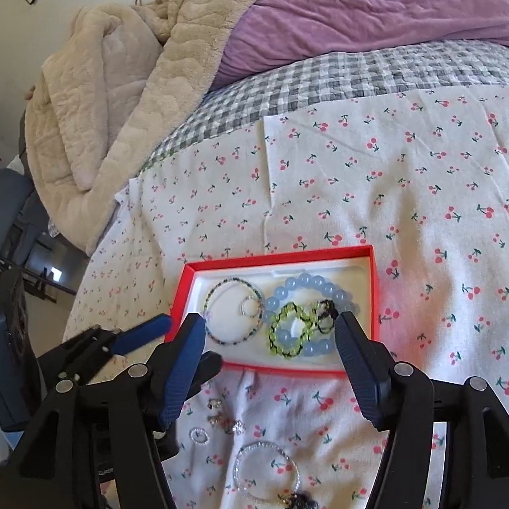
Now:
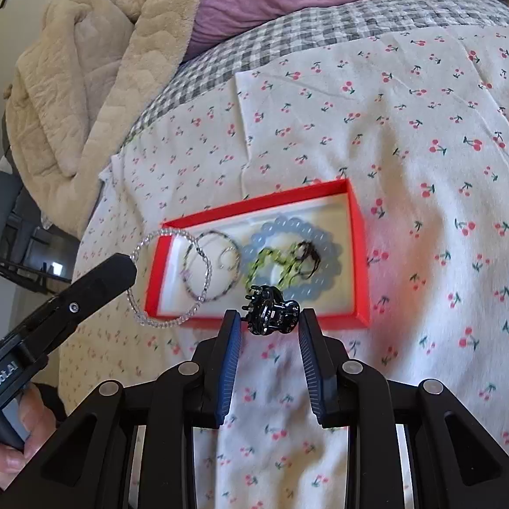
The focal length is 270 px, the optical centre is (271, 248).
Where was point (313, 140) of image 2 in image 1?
[337, 196]
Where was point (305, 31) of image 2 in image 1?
[333, 79]
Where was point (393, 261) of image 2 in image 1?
[403, 320]
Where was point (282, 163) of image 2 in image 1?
[305, 215]
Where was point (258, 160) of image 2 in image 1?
[281, 209]
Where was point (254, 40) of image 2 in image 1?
[283, 82]
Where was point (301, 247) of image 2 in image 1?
[323, 305]
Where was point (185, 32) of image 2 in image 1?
[214, 62]
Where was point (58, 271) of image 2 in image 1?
[57, 278]
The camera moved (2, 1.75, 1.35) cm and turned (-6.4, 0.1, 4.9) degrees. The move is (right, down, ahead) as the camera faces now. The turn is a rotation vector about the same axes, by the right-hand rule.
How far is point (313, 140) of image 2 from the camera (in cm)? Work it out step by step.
In image 1: (337, 196)
Lens distortion: too large to triangulate
Depth ~ 25.2 cm
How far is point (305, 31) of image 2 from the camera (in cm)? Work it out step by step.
In image 1: (333, 79)
Lens distortion: too large to triangulate
Depth ~ 29.2 cm
